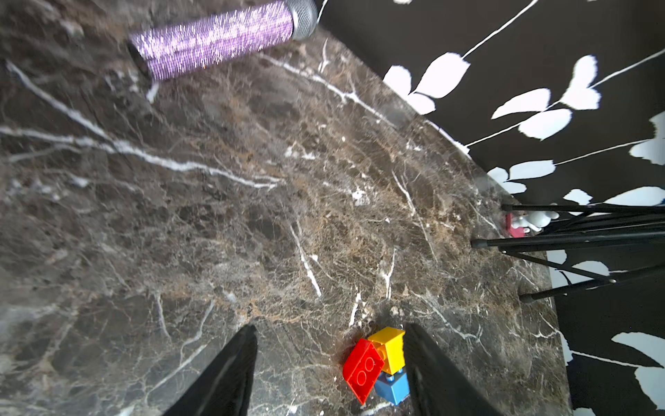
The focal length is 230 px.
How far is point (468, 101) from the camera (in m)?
0.483
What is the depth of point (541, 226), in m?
0.529
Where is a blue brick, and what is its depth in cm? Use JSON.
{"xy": [391, 386], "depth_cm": 25.9}
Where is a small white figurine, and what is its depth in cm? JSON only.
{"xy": [537, 220], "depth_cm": 53.0}
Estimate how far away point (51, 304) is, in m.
0.163
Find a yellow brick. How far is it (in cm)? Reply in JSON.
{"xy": [386, 340], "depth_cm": 27.6}
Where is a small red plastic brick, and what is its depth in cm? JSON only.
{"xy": [363, 366], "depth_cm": 25.8}
